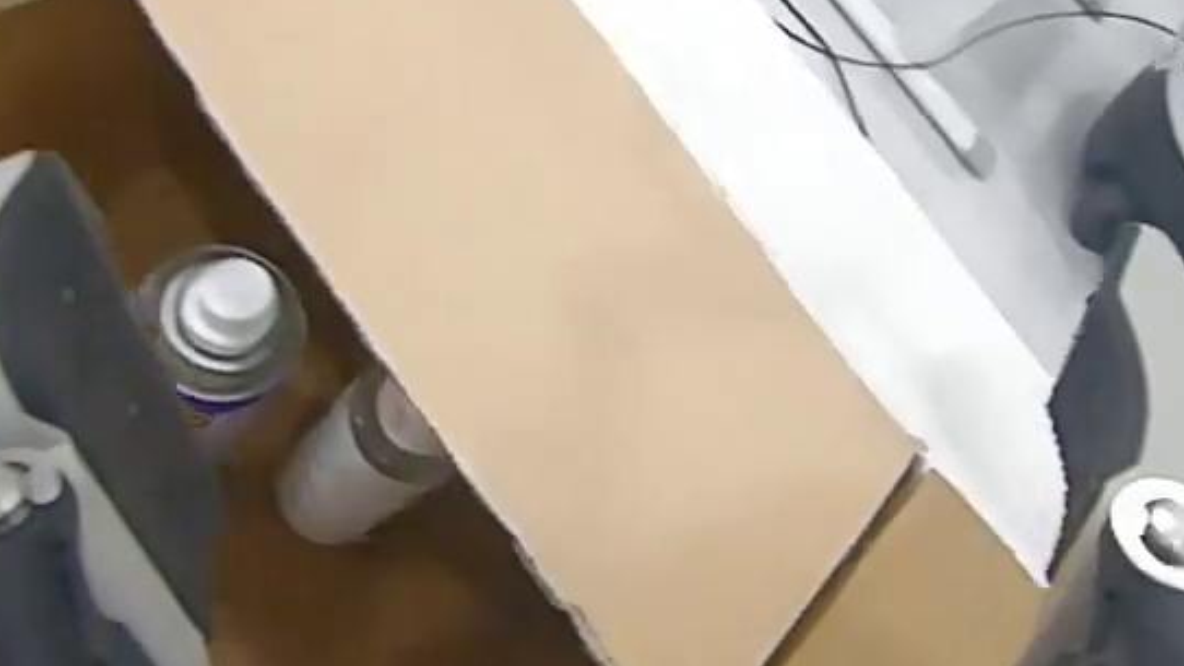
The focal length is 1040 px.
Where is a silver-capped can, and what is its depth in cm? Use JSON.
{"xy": [223, 322], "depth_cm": 27.0}
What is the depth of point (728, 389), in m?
0.275
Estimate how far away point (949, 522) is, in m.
0.292
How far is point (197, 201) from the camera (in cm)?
38.4
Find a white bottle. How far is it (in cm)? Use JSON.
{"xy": [348, 453], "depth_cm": 29.4}
